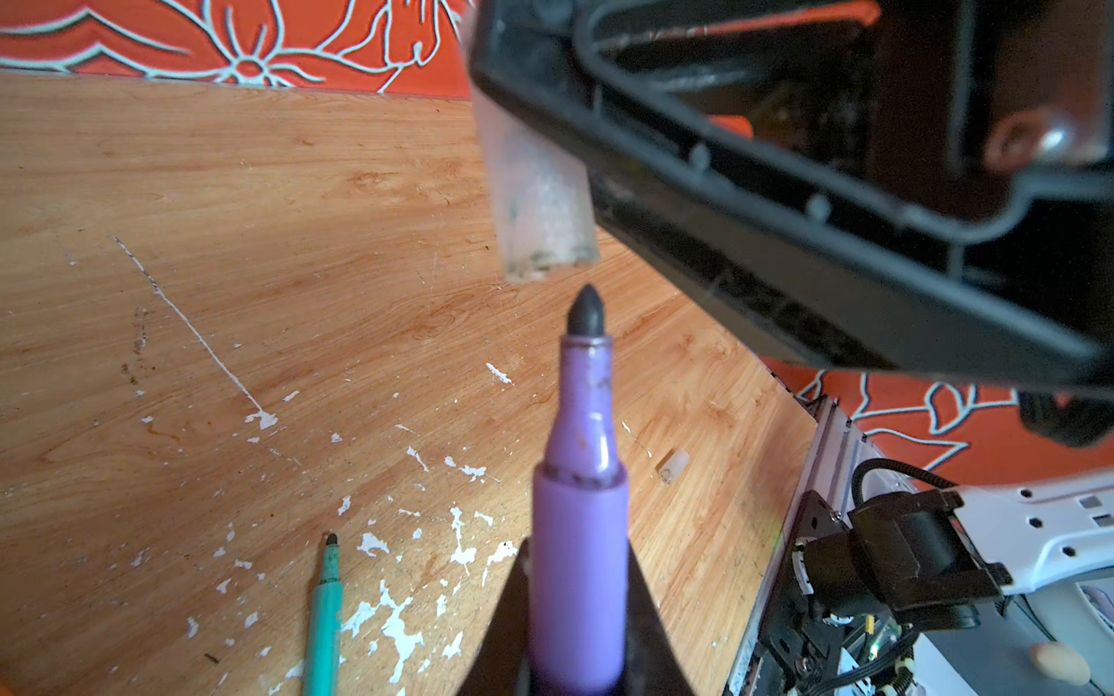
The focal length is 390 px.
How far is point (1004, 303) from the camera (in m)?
0.045
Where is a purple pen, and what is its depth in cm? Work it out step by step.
Pixel: (581, 482)
Endpoints: (532, 489), (628, 491)
Apparent size = √((628 - 532)² + (491 - 489)²) = 96 px
Actual size ≈ 1.4 cm
Distance = focal length · actual size / apparent size = 390 · 1.4 / 96 = 5.7 cm
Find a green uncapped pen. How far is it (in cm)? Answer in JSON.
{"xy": [325, 614], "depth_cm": 21.3}
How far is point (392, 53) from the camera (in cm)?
54.5
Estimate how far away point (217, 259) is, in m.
0.309
